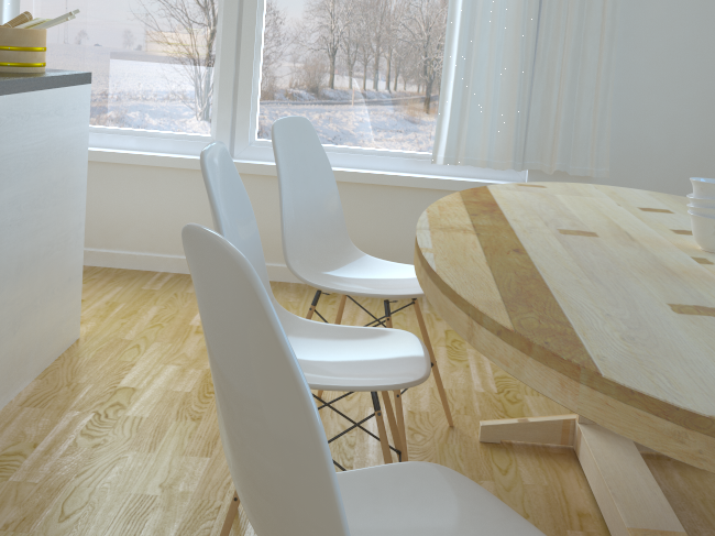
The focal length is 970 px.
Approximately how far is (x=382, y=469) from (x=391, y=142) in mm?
3041

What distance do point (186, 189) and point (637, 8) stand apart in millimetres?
2195

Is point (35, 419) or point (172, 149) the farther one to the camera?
point (172, 149)

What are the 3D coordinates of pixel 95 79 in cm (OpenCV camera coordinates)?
(-121, -87, 447)

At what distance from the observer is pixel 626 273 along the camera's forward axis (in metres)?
1.90

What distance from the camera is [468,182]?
436 cm

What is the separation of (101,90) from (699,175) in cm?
277

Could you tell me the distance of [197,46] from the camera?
442 cm

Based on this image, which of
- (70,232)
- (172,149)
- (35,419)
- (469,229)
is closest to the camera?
(469,229)

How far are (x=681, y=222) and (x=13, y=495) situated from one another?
1.79 m

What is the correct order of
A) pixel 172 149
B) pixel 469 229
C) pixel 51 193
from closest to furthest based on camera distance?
pixel 469 229 → pixel 51 193 → pixel 172 149

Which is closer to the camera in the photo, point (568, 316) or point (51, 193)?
point (568, 316)

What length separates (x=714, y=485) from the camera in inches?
108

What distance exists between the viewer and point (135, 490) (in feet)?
8.13

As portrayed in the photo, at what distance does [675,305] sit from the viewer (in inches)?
66.2

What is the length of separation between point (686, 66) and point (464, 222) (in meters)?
2.43

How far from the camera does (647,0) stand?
13.7ft

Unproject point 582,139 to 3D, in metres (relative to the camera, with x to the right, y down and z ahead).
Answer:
(1.00, -0.57, 4.26)

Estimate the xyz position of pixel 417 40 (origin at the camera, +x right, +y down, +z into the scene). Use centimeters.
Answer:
(27, -104, 436)

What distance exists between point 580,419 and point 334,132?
208 cm

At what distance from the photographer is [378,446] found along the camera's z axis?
2.84 metres

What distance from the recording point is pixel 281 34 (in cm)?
439
